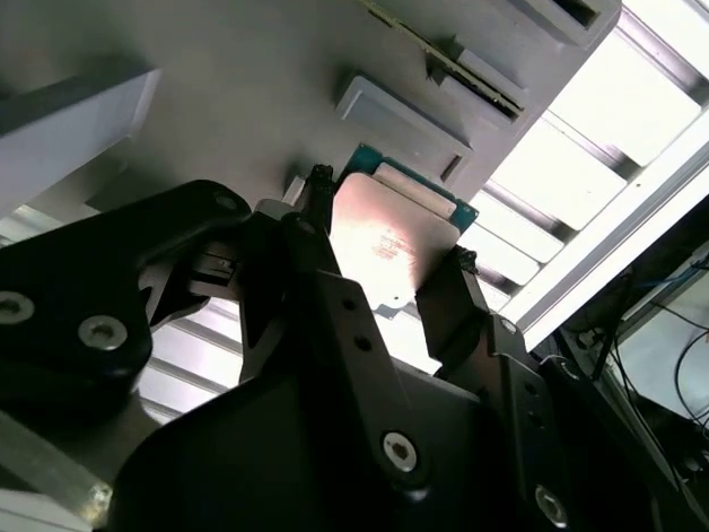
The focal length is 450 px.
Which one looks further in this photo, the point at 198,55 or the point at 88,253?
the point at 198,55

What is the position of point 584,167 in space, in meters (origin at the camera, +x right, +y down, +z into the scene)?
(0.105, -0.045, 0.205)

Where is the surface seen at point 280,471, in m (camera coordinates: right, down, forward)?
(-0.010, 0.028, 0.062)

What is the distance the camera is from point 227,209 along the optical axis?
0.339 ft

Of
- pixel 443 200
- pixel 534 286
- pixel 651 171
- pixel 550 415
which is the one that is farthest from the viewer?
pixel 534 286

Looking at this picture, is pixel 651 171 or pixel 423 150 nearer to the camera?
pixel 423 150

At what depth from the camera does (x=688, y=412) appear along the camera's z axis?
1.363m

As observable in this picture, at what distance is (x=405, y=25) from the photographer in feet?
0.512

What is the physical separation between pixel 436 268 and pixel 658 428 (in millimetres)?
1809

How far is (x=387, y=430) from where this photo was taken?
0.065 metres

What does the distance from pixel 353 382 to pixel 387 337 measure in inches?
7.71

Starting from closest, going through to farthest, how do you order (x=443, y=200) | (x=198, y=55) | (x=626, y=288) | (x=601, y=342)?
(x=443, y=200) → (x=198, y=55) → (x=626, y=288) → (x=601, y=342)

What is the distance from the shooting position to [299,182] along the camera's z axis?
190 mm

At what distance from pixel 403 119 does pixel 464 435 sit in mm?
131

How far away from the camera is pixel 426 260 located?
148 millimetres

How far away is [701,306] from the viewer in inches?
44.51

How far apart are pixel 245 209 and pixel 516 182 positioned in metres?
0.147

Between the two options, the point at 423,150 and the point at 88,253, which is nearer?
the point at 88,253

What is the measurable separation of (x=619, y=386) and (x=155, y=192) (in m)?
1.165

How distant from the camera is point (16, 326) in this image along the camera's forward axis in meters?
0.059

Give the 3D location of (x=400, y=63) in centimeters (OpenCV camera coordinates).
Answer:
(1.8, -7.9, 17.5)

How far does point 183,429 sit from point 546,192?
19.8cm

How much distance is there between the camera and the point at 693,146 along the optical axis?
0.199m
